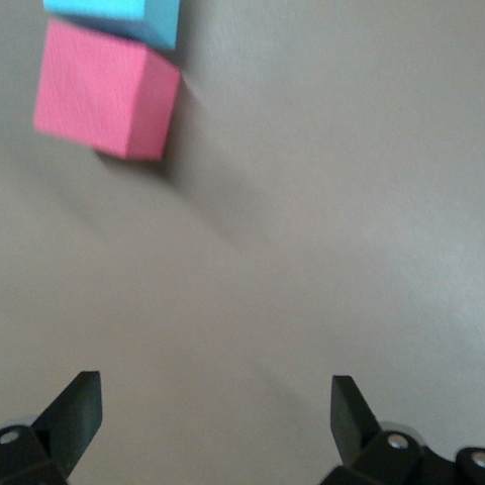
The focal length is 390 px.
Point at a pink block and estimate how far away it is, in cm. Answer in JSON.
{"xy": [107, 88], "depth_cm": 21.8}
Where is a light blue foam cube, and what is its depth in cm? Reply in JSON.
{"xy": [144, 20], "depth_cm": 21.3}
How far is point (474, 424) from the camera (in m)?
0.295
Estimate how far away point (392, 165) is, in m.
0.264
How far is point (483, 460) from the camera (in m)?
0.095
